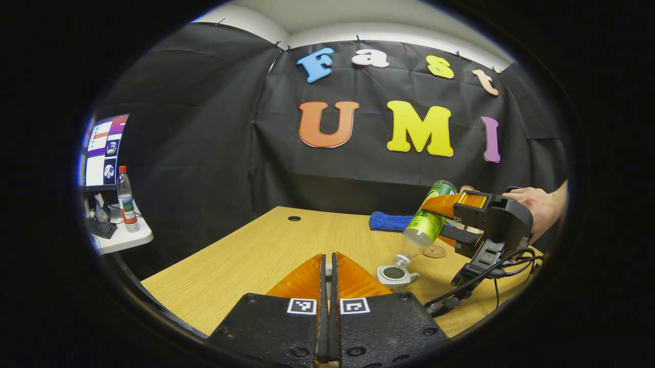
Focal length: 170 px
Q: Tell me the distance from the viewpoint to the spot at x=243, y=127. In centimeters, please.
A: Around 77.2 centimeters.
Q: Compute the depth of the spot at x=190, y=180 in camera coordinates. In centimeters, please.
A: Around 55.2 centimeters.
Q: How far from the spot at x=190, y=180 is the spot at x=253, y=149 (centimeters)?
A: Around 41.5 centimeters.
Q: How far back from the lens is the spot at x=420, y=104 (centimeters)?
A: Around 64.9 centimeters.
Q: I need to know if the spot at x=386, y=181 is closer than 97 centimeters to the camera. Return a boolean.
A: True
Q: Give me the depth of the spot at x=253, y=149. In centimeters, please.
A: Around 84.5 centimeters.
